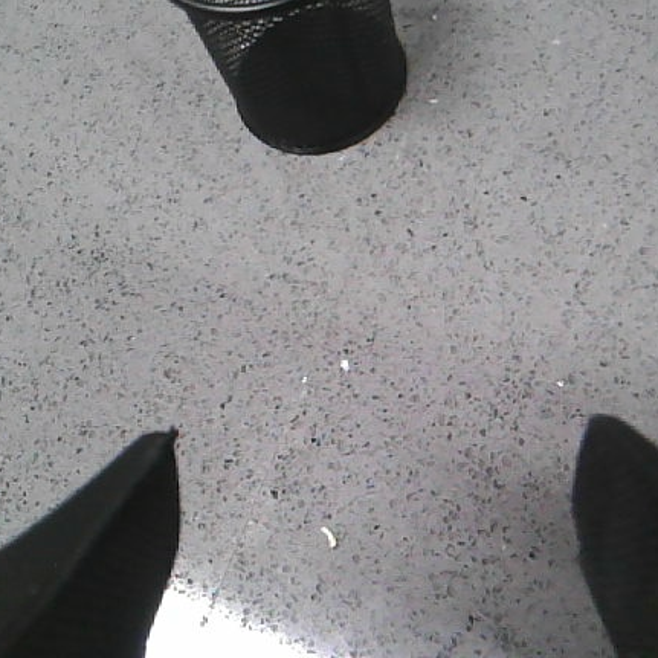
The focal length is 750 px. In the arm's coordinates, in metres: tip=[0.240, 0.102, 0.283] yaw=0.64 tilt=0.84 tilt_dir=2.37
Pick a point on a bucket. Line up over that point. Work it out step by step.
Bucket: pixel (286, 32)
Where the gripper would land: (470, 572)
Gap right in the image ≈ -0.043 m
Gap up in the image ≈ 0.172 m
Image right, in the arm's axes = (cos(yaw), sin(yaw)) = (cos(0.64), sin(0.64)) = (0.802, 0.597)
Image up, in the arm's axes = (-sin(yaw), cos(yaw)) = (-0.597, 0.802)
Move = gap right · image right + gap up · image up = -0.043 · (0.802, 0.597) + 0.172 · (-0.597, 0.802) = (-0.137, 0.112) m
Goal = tip + move = (0.240, 0.102) + (-0.137, 0.112) = (0.103, 0.214) m
Distance to move = √((-0.137)² + 0.112²) = 0.177 m
Lined up already (within 0.02 m)? 0.177 ≥ 0.02, so no
